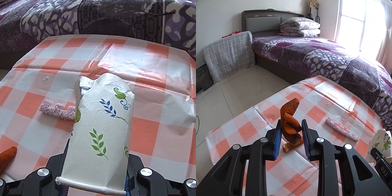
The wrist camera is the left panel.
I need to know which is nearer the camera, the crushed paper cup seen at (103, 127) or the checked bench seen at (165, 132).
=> The crushed paper cup, I think.
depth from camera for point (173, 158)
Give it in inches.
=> That's 7.4 inches.
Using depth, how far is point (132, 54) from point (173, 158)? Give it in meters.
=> Just about 0.239 meters.
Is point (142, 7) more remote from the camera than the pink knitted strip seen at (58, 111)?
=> yes
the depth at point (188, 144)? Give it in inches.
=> The camera is 7.6 inches from point (188, 144).
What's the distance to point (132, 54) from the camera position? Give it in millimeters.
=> It's about 336 millimeters away.
